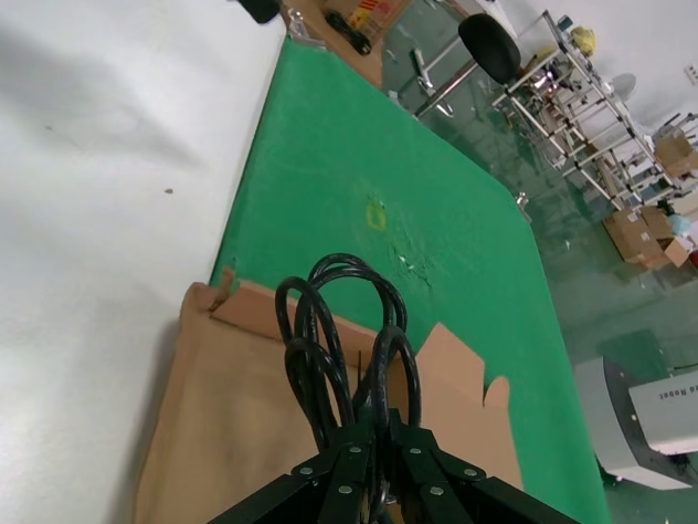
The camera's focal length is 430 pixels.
(1) Is the point at (38, 181) further back in the scene than the point at (579, 329)? Return a boolean.
Solution: false
(2) Determine the distance from the point at (579, 329) to the box floor near (231, 423). Round it.
Solution: 3.1 m
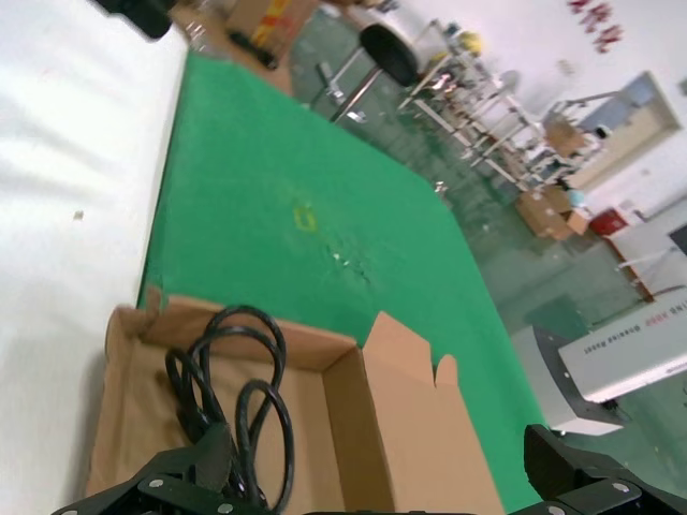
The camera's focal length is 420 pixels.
(3) Is the point at (614, 127) further back in the scene than the point at (252, 118)? Return a boolean.
Solution: true
(4) Determine the distance from the point at (170, 131) to the point at (540, 275). Round it.
Solution: 4.0 m
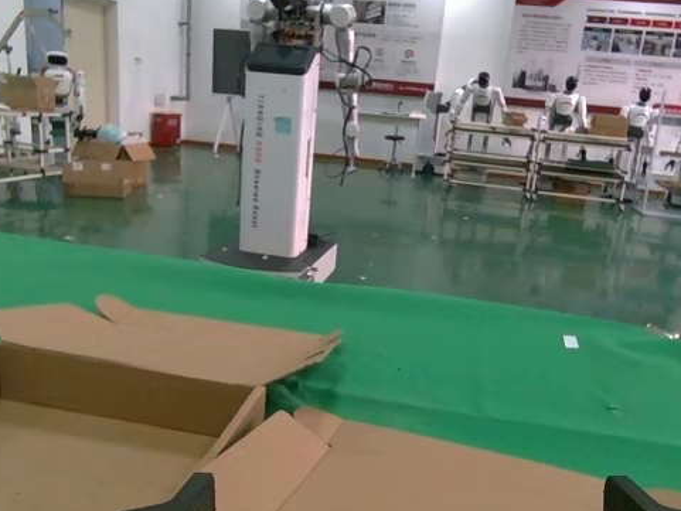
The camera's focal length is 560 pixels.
(5) Is the wavy-fronted box near (40, 453) further back in the scene than the point at (619, 171)? Return a boolean.
Solution: false
(6) Determine the distance from the point at (619, 171) to the wavy-fronted box near (40, 453). Round it.
Solution: 6.3 m
